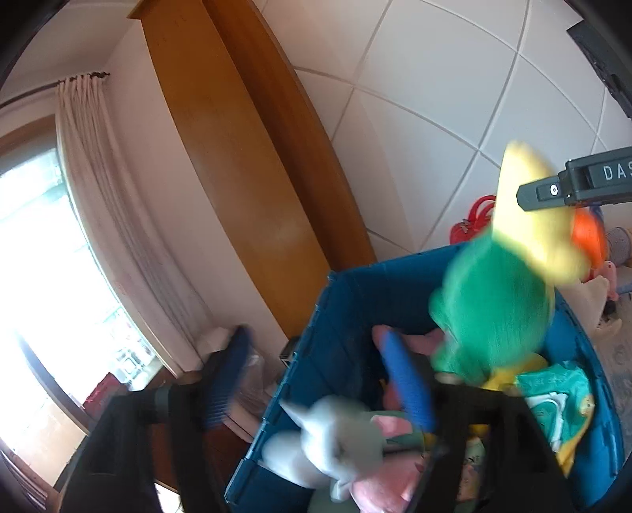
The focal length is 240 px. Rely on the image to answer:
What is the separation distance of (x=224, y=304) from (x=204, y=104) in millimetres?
979

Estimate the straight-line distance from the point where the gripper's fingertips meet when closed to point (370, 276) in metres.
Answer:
0.413

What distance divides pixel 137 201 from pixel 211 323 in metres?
0.800

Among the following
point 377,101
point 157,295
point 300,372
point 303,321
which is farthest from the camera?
point 157,295

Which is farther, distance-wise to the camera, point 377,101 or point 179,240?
point 179,240

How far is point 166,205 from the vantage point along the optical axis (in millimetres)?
1026

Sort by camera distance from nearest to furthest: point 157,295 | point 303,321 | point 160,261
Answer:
1. point 303,321
2. point 157,295
3. point 160,261

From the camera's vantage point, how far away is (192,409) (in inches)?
2.90

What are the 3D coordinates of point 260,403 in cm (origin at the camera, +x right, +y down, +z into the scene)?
(-31.4, 76.9, 119.3)

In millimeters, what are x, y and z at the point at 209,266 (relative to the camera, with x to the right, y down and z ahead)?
(-529, -1, 1129)

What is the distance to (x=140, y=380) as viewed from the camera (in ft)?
3.096

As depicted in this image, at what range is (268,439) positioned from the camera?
231 mm

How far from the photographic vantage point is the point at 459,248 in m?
0.437

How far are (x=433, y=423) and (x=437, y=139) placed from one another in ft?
2.418

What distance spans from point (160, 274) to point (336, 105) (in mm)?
1105

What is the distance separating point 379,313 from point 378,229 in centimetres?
32.4

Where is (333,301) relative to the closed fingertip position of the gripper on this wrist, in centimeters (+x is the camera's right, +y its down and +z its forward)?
(3.5, 3.3, 34.5)

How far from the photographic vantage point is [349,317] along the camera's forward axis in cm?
50.7

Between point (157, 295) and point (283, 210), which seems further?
point (157, 295)

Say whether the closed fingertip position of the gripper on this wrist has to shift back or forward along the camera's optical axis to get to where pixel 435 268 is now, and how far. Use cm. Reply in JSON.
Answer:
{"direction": "forward", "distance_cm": 33.6}

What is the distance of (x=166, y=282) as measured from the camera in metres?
1.093

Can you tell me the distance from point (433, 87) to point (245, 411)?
5.423 ft

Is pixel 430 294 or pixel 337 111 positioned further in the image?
pixel 337 111

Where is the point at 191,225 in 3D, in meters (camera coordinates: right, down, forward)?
(-0.593, -0.196, 1.039)

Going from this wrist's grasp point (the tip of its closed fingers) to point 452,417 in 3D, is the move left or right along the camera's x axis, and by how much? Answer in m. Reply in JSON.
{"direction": "right", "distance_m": 0.048}

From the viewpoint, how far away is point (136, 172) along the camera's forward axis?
971 mm

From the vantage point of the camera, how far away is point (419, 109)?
54.7cm
